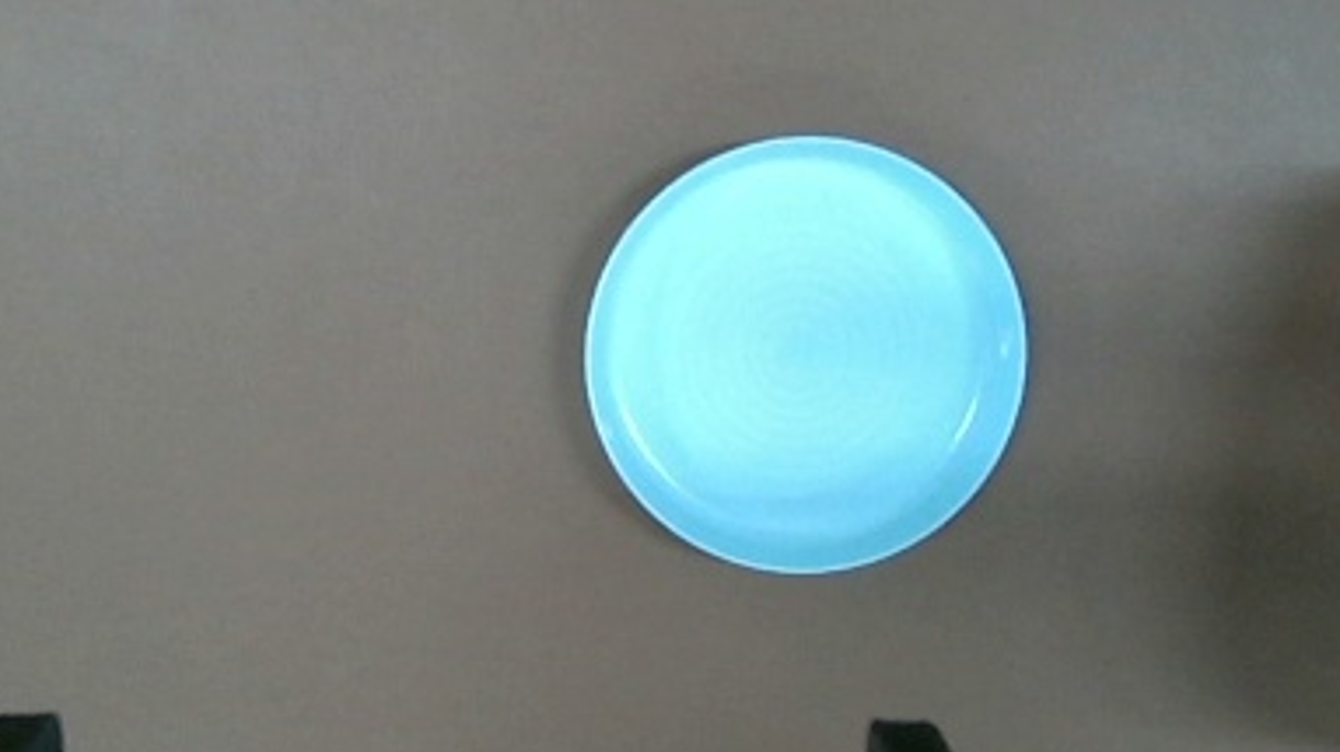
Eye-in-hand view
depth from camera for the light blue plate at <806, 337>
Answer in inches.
~23.1 inches.
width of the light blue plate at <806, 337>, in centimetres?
~18.6 centimetres.
